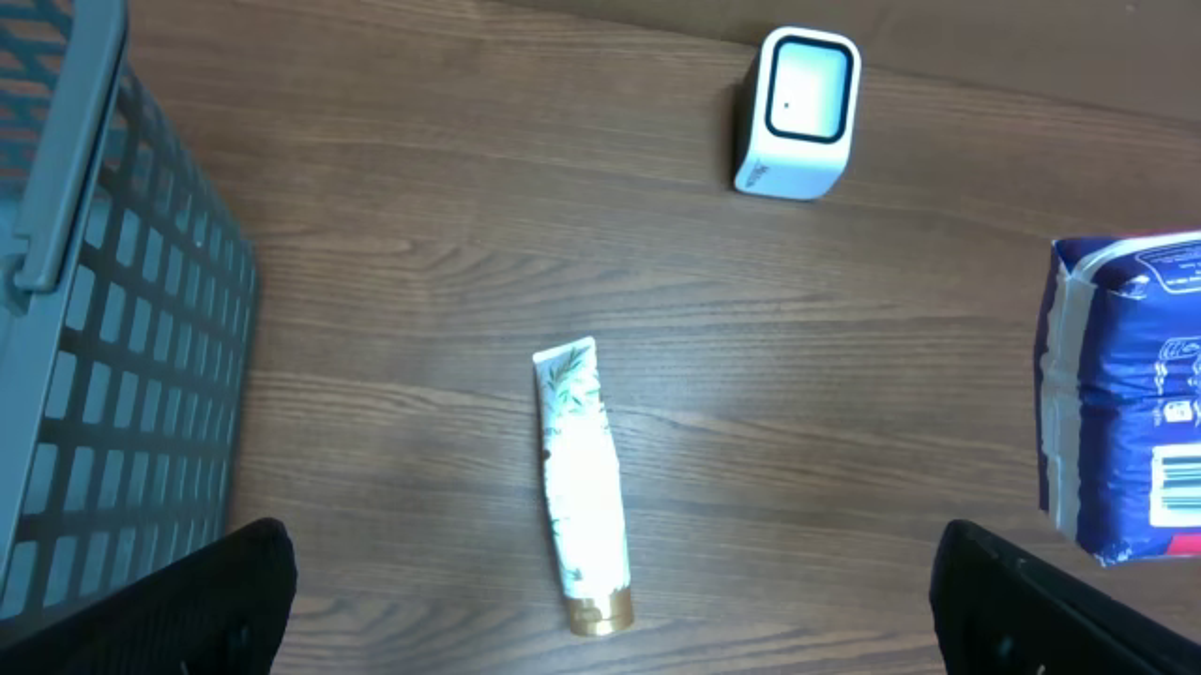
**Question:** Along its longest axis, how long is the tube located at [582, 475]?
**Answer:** 8.3 inches

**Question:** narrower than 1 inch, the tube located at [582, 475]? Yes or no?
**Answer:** No

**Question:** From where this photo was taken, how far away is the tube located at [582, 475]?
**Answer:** 17.5 inches

